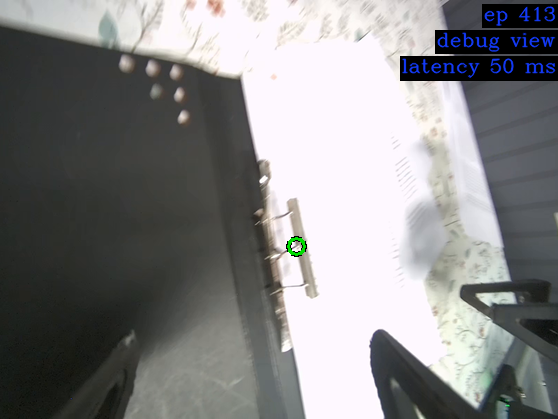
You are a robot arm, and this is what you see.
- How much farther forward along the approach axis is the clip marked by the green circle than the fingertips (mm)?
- 76 mm.
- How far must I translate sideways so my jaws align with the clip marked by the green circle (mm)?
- Right 31 mm.
